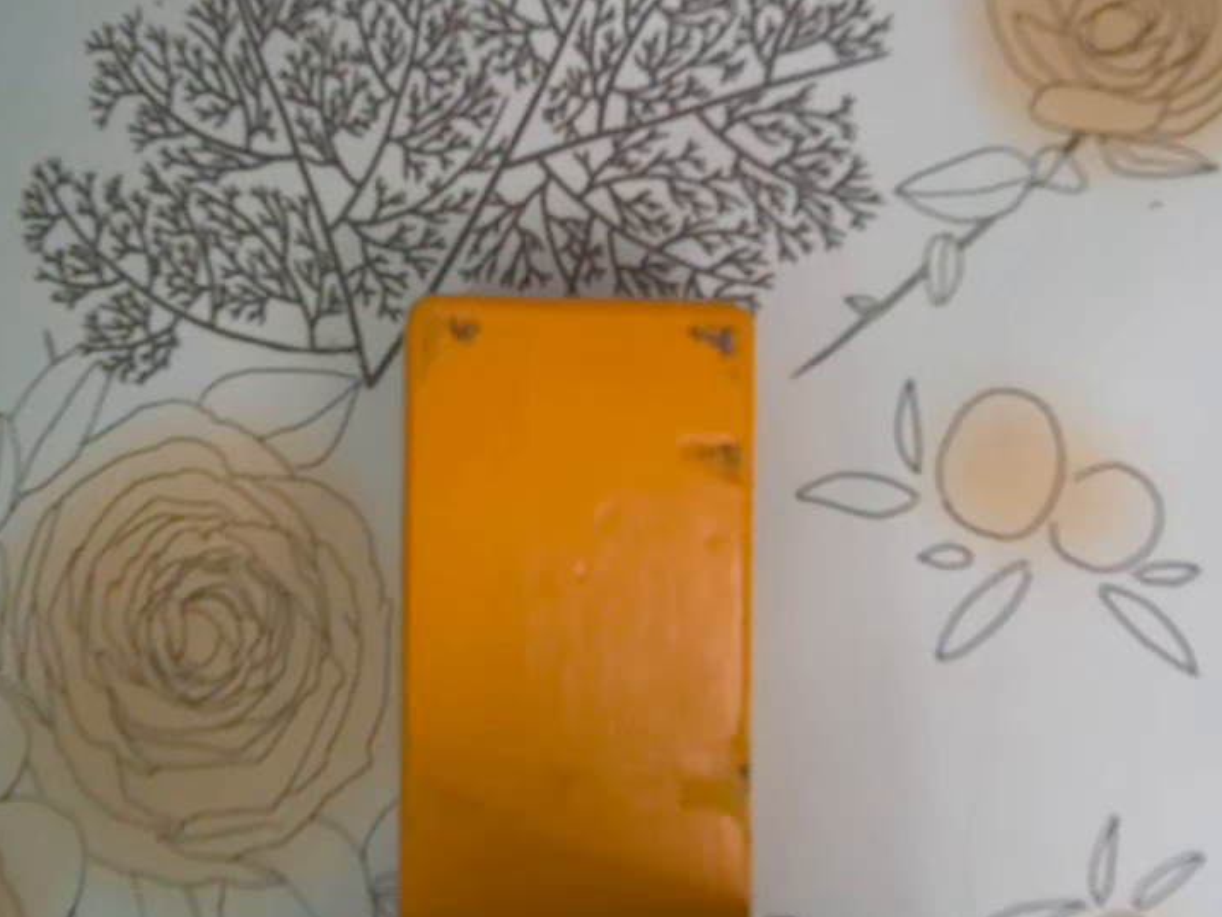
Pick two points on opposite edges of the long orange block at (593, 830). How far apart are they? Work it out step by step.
True span ≈ 2.7 cm
Edge pixels: (402, 829), (750, 831)
Span in pixels = √((750 - 402)² + (831 - 829)²) = 348 px
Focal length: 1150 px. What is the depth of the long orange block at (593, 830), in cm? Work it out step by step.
Distance from the camera = focal length · true span / span in pixels = 1150 · 2.7 / 348 = 8.9 cm
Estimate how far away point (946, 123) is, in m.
0.107
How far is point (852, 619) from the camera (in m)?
0.106
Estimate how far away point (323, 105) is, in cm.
11.3
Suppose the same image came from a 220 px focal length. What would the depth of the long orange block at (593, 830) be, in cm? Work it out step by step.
Distance from the camera = focal length · true span / span in pixels = 220 · 2.7 / 348 = 1.7 cm
